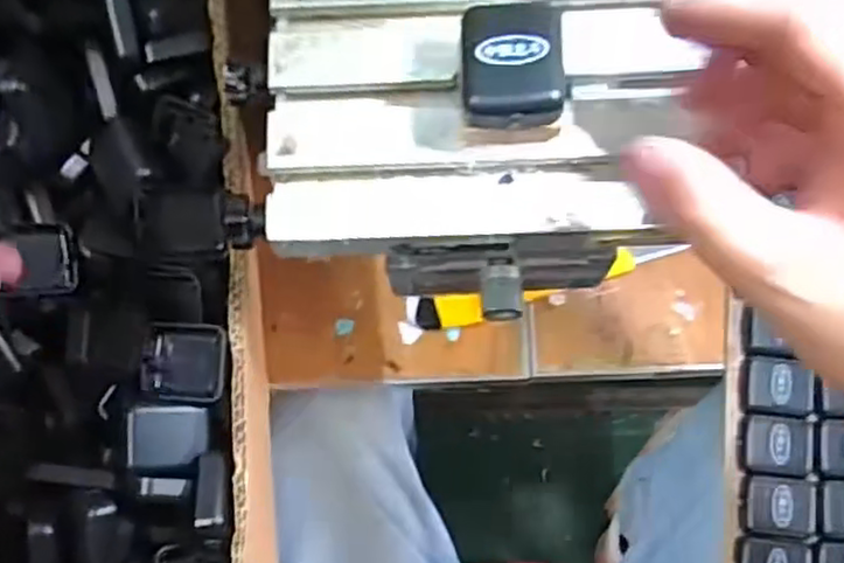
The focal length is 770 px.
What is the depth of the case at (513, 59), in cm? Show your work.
Endpoints: (513, 4), (513, 128)
Physical span ≈ 4.5 cm
Apparent span = 128 - 4 = 124 px
Distance = focal length * physical span / apparent span = 770 * 4.5 / 124 = 27.9 cm
